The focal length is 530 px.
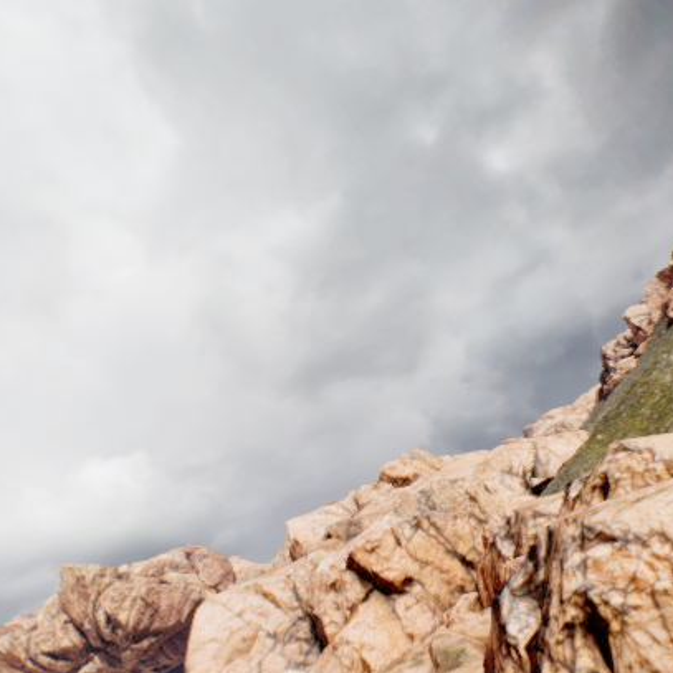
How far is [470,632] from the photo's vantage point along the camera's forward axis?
36.2 m

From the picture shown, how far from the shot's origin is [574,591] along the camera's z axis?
49.1ft

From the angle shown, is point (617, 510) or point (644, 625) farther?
point (617, 510)

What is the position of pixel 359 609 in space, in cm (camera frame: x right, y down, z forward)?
(296, 3396, 6185)

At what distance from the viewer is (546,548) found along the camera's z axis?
19.3m

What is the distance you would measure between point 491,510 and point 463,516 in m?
6.01

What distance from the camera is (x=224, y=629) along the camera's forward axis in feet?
233

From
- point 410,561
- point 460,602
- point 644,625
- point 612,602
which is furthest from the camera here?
point 410,561

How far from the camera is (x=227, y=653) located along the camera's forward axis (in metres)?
67.4

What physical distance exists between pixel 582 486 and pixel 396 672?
1861 cm

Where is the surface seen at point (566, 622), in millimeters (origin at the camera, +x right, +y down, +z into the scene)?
(7052, 8814, 14673)

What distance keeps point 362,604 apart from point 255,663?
57.8 ft

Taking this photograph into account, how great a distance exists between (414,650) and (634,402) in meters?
53.5

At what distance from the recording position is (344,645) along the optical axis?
57.4m

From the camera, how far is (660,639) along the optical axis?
12.2m

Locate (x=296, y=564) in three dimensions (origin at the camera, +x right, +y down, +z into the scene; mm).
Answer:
(-5653, 34123, 75728)

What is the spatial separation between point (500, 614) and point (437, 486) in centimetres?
5319

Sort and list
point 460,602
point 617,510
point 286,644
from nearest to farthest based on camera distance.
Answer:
point 617,510 < point 460,602 < point 286,644

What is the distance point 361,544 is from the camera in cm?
6583

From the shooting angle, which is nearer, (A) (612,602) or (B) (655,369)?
(A) (612,602)

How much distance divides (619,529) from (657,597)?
2.52 m

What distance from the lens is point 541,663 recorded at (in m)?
14.8

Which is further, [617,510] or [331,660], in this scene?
[331,660]
